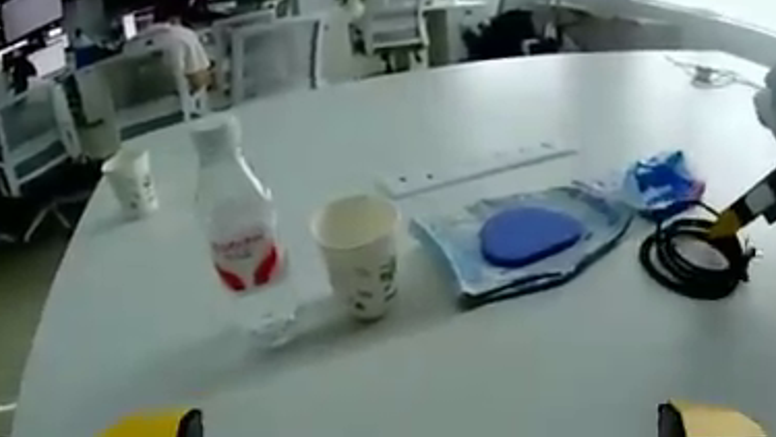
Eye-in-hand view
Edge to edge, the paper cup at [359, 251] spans 0.055 metres.
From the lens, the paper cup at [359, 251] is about 0.301 metres away.
